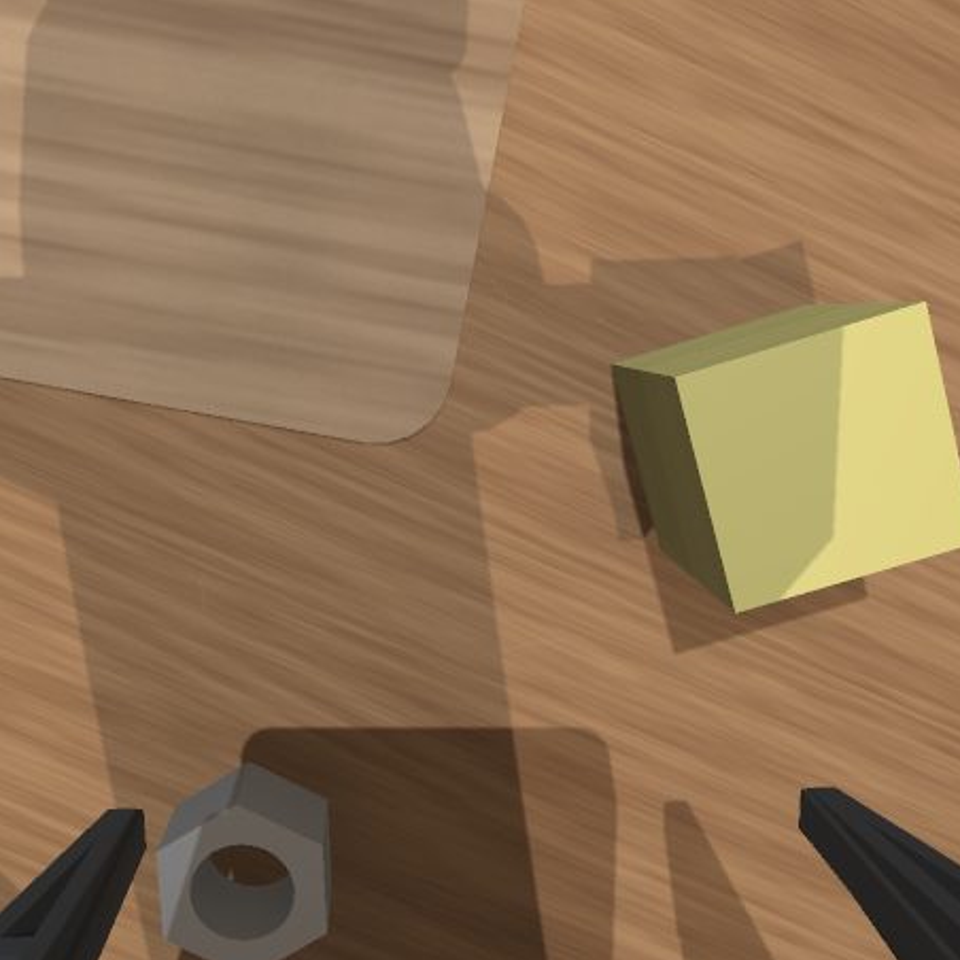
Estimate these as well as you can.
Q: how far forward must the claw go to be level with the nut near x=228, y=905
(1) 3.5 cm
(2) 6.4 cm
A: (2)
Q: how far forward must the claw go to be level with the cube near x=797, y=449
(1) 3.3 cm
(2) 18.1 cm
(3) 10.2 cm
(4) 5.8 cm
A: (1)
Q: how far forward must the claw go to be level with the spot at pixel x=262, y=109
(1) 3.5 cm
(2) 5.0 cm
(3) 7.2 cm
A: (3)
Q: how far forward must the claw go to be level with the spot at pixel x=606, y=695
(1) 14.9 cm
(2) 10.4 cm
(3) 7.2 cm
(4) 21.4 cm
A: (3)
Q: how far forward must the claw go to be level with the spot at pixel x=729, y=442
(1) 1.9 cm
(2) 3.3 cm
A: (2)
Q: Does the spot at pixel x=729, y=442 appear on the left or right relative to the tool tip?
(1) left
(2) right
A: (2)
